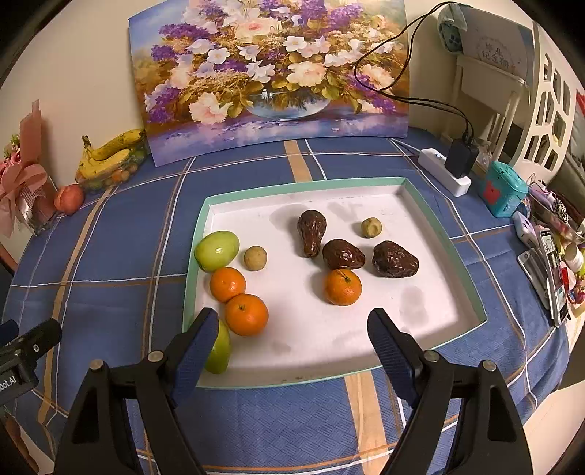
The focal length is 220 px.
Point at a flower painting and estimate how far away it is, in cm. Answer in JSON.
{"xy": [226, 73], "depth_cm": 31.4}
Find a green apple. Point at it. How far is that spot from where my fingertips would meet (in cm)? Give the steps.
Where the fingertips would meet: pixel (293, 312), depth: about 12.9 cm
Green apple: pixel (218, 248), depth: about 22.3 cm
Forward = object depth - fingertip depth = 22.3 - 12.9 = 9.4 cm
Right of the fingertips: about -7.7 cm
Down from the fingertips: about -3.9 cm
Straight-line distance = sqrt(forward^2 + right^2 + down^2) = sqrt(9.4^2 + (-7.7)^2 + (-3.9)^2) = 12.8 cm
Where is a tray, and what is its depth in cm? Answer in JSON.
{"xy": [311, 338], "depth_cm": 19.5}
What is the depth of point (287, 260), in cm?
24.8
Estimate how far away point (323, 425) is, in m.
0.147
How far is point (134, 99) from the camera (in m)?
0.342
